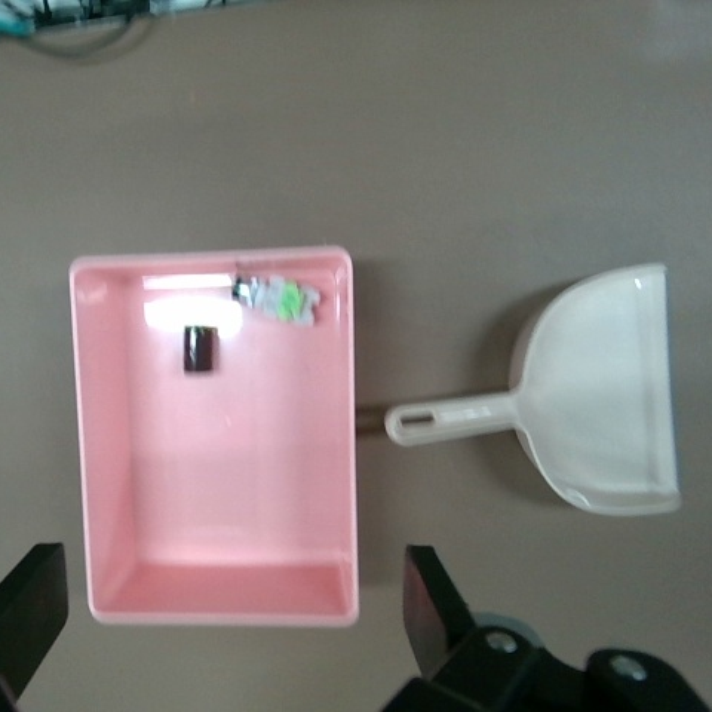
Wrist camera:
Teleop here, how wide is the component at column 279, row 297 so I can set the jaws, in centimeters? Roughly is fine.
roughly 4 cm

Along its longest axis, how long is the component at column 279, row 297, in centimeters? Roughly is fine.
Approximately 9 cm.

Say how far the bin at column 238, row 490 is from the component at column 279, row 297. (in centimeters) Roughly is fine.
I get 20 cm.

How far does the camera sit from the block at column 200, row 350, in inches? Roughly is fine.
Maybe 23 in.

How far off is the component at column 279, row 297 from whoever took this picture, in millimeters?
Depth: 568 mm.

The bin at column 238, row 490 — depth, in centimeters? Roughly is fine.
About 60 cm.

